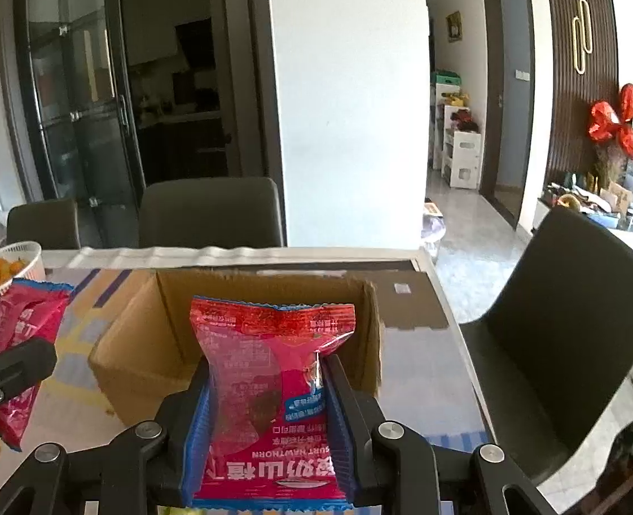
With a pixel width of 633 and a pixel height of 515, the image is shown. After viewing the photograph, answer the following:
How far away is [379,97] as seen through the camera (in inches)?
48.16

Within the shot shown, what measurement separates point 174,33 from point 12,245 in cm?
327.1

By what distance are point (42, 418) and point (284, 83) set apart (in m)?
1.276

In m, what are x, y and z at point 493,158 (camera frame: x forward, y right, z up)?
(3.090, 1.812, 0.993)

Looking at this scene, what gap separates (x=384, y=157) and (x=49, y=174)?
5.874 ft

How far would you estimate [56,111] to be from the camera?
1368 millimetres

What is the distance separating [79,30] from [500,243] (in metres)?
2.964

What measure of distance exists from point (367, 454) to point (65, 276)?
0.786 meters

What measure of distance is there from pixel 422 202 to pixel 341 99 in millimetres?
539

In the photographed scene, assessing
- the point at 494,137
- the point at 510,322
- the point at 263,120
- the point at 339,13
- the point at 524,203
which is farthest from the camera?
the point at 494,137

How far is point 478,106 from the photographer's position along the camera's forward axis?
9.948ft

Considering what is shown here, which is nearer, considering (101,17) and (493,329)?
(493,329)

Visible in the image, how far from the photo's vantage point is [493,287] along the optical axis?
1.851 metres

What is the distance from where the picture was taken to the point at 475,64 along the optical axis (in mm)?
2907

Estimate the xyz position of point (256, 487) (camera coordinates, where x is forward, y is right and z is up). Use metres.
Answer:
(0.090, -0.017, -0.071)

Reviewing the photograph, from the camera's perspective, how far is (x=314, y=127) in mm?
1292

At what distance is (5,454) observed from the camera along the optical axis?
24.6 centimetres

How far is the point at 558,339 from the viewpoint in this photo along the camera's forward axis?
1.827 feet

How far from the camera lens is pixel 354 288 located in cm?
33.4

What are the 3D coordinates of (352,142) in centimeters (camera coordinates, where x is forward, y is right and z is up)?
(131.4, 15.1, 45.1)

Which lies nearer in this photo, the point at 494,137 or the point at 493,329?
the point at 493,329

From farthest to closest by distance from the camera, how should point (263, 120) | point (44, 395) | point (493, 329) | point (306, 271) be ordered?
point (263, 120), point (493, 329), point (306, 271), point (44, 395)

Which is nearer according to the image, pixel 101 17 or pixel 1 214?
pixel 101 17
